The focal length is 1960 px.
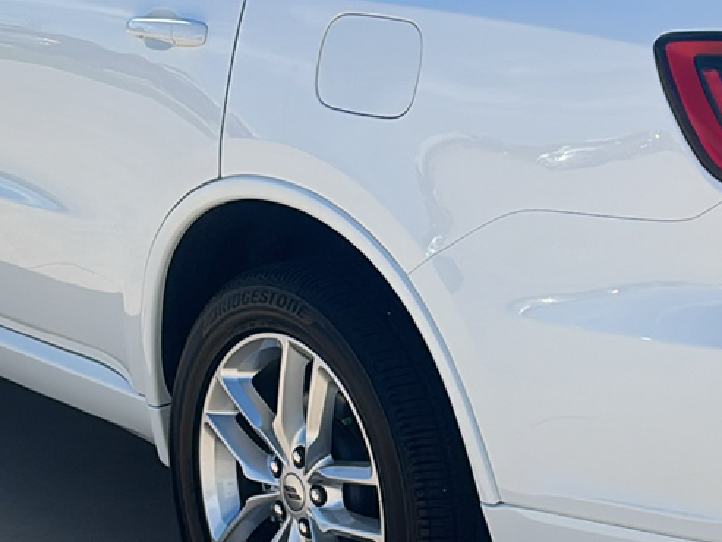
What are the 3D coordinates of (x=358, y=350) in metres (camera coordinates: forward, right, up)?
(3.28, 0.00, -0.13)

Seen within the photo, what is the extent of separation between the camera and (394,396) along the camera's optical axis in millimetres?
3243

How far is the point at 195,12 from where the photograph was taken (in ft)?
11.9

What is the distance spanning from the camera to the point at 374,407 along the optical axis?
3.27 metres

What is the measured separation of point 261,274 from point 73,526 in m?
1.29

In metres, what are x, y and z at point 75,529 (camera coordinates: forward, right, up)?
(4.55, -0.65, -0.59)

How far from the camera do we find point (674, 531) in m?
2.91

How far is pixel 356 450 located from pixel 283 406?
16 centimetres

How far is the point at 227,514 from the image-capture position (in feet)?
12.5

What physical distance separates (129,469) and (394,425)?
185 cm

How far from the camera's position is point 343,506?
11.7 ft

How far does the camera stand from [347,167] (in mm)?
3255

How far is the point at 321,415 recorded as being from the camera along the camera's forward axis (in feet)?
11.6

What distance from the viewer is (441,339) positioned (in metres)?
3.14

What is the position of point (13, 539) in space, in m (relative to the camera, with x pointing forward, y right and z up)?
(4.48, -0.77, -0.60)

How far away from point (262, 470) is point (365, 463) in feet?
0.87

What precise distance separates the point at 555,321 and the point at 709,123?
0.39 m
